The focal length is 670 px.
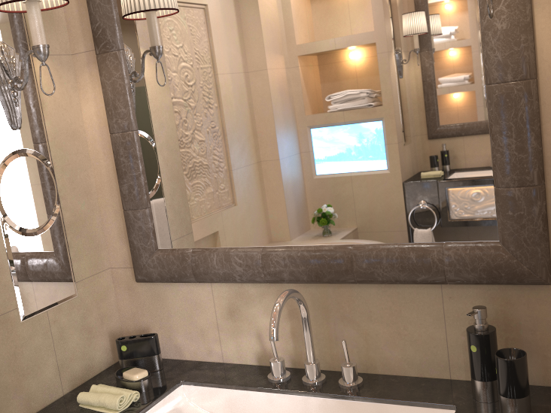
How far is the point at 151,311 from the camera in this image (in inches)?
78.1

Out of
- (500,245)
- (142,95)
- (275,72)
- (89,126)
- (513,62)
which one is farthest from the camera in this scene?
(89,126)

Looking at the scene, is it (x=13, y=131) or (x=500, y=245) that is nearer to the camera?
(x=500, y=245)

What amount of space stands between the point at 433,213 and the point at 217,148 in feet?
1.90

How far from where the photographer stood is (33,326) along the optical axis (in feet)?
5.72

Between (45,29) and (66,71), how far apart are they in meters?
0.13

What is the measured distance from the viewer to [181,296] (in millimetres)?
1921

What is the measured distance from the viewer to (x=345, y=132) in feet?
5.18

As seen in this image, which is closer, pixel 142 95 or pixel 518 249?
pixel 518 249

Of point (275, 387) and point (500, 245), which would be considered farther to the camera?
point (275, 387)

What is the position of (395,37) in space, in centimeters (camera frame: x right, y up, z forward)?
(27, 37, 148)

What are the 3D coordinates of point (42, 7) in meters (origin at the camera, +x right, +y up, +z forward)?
(-0.60, 0.51, 1.70)

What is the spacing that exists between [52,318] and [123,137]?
532mm

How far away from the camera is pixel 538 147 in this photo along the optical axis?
1.39 meters

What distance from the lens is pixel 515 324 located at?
1514mm

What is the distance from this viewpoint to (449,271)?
1.52m

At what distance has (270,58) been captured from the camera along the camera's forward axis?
64.0 inches

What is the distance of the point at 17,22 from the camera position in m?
1.74

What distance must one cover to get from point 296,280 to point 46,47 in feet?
2.78

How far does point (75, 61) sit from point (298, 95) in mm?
718

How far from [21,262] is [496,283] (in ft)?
3.83

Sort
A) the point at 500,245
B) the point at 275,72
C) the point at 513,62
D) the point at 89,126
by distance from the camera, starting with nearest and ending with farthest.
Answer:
the point at 513,62 < the point at 500,245 < the point at 275,72 < the point at 89,126

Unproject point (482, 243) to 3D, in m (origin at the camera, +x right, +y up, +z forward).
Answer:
(0.46, -0.08, 1.49)
